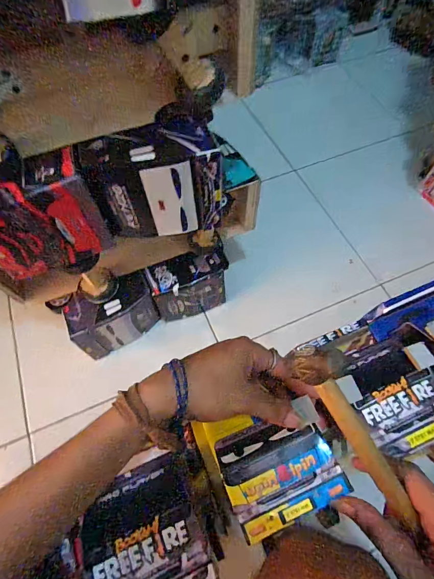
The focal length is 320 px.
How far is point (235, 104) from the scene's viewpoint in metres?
1.04

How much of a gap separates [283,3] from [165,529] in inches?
50.05

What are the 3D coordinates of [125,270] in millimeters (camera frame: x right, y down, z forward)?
(-167, -35, 587)

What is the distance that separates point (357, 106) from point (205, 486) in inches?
52.20

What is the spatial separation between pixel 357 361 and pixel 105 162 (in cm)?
36.0

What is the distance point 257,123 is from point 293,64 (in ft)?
1.07

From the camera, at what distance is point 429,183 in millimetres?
833

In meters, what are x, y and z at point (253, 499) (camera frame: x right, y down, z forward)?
(0.031, 0.181, 0.276)

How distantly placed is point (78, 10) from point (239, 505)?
0.41 metres

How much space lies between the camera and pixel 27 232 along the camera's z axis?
0.39 meters

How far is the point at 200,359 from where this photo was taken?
280mm

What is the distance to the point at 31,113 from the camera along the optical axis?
0.34 meters

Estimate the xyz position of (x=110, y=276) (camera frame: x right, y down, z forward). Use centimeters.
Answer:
(-19.2, -2.2, 57.6)

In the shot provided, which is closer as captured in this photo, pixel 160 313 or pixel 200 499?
pixel 200 499

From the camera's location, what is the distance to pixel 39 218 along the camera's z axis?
37.4 centimetres

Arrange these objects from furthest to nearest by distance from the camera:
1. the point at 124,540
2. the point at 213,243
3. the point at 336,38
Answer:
the point at 336,38 > the point at 213,243 > the point at 124,540

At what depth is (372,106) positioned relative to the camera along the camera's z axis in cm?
114.9

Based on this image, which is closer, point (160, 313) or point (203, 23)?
point (203, 23)

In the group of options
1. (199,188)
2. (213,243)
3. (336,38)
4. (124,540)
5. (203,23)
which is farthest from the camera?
(336,38)

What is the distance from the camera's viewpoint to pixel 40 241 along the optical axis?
40.5 cm

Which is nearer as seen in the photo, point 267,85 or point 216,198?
point 216,198

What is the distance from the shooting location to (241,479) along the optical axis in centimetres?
28.5

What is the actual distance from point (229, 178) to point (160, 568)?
0.49 m
